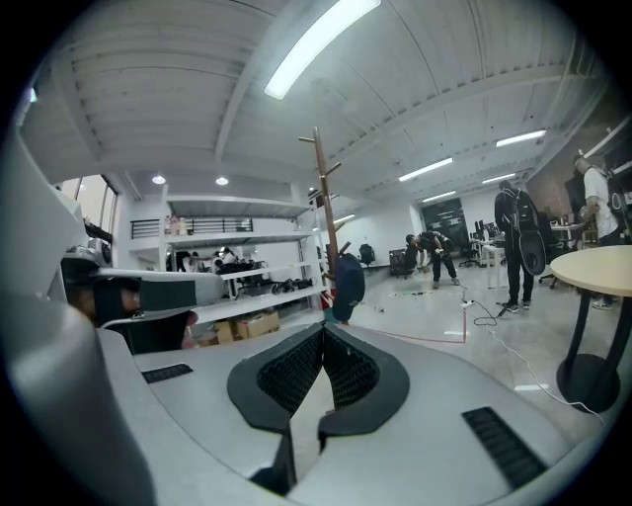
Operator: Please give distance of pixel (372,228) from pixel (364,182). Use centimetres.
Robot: about 187cm
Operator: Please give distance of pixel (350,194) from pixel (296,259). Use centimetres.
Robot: about 256cm
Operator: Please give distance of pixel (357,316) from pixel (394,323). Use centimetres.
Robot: about 62cm
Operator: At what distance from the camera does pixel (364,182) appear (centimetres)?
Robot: about 362cm
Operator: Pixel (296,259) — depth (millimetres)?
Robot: about 4767mm
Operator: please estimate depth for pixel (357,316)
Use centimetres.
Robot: about 219cm
